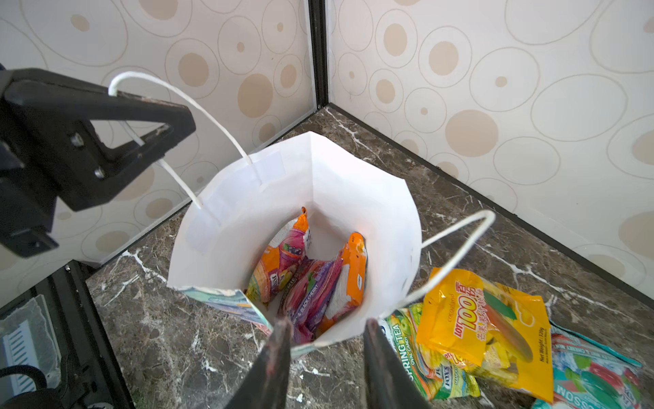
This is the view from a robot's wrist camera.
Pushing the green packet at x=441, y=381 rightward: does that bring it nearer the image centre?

no

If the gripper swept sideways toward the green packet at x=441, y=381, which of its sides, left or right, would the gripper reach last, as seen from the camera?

right

